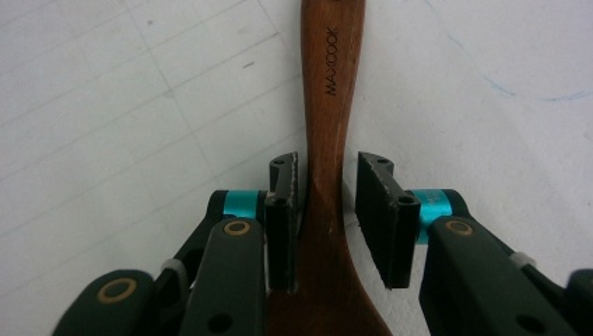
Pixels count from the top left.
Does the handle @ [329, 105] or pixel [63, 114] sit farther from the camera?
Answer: Pixel [63, 114].
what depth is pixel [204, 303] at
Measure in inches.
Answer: 1.8 inches.
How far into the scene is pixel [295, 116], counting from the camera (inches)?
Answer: 4.5 inches.
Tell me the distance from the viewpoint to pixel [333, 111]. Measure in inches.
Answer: 3.5 inches.
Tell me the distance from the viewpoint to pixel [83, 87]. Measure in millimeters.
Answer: 118 millimeters.
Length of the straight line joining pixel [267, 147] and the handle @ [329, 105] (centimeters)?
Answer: 3.3 centimeters.
